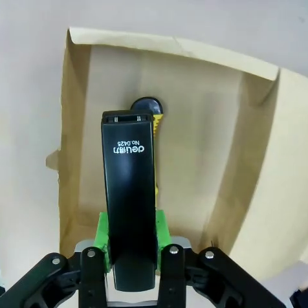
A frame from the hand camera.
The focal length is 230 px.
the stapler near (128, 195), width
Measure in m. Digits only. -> 0.025
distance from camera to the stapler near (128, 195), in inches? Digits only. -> 4.6
